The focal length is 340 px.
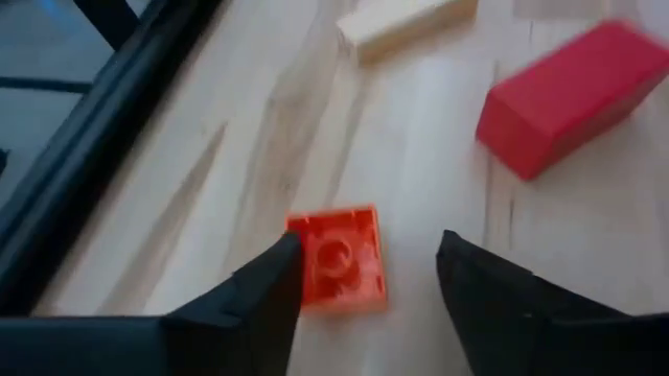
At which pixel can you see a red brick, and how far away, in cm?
(571,94), 11.7 cm

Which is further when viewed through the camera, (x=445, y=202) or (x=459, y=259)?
(x=445, y=202)

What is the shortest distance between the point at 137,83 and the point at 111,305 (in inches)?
4.47

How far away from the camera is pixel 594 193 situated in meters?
0.129

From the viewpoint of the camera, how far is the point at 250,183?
155 mm

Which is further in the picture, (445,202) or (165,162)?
(165,162)

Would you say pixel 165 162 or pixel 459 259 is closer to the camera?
pixel 459 259

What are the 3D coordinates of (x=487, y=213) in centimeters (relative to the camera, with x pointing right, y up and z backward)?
(5.8, -0.9, -13.1)

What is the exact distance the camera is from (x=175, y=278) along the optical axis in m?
0.138

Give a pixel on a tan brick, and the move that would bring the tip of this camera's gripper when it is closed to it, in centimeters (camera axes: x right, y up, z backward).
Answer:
[402,24], offset (2.4, 10.6, -6.5)

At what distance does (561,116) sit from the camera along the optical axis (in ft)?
0.375

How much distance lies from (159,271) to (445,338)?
0.115m

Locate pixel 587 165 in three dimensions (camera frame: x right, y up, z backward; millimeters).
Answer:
(101, 10, -135)

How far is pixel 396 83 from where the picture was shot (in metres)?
0.171

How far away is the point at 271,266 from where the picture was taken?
79 mm

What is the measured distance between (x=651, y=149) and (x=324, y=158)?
133 mm

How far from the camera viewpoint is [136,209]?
0.516 feet

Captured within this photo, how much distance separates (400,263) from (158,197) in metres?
0.115

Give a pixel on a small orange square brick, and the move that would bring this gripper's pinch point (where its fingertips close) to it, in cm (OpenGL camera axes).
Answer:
[337, 259], offset (-1.0, -0.4, -0.3)

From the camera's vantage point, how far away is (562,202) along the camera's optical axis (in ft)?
0.423
